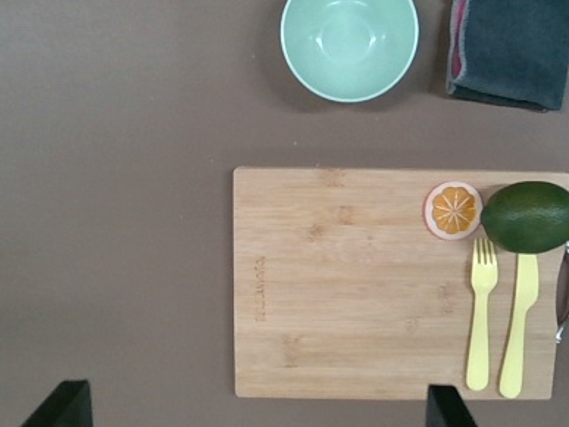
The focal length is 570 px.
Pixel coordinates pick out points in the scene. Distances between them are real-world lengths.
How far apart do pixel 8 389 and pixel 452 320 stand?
1.555ft

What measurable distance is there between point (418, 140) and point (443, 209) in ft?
0.24

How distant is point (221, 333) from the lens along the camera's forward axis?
23.61 inches

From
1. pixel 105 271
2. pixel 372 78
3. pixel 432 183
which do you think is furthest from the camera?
pixel 105 271

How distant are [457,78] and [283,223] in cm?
21.3

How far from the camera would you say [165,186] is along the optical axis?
57.4 cm

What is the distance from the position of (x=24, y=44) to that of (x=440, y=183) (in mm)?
427

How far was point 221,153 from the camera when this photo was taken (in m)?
0.56

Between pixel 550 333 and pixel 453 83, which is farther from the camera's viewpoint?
pixel 550 333

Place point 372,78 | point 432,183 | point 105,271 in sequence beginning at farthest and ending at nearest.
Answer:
point 105,271, point 432,183, point 372,78

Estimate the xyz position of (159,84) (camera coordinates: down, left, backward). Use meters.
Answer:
(-0.126, 0.122, -0.555)

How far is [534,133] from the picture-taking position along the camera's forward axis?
1.801ft

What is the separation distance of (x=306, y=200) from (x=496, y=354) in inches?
9.79

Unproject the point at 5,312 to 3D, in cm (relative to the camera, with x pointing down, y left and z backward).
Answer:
(10.3, 29.2, -60.5)

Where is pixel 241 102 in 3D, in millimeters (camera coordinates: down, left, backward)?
(-109, 41, -555)

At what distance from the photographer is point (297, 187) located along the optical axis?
0.56 meters

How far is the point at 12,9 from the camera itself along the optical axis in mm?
548

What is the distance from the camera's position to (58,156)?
57.3 centimetres

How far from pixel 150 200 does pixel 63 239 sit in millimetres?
99

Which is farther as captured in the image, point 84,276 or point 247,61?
point 84,276

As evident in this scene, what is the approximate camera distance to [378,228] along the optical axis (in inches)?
21.98

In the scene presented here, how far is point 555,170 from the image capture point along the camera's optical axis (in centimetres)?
55.4

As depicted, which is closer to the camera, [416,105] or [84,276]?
[416,105]
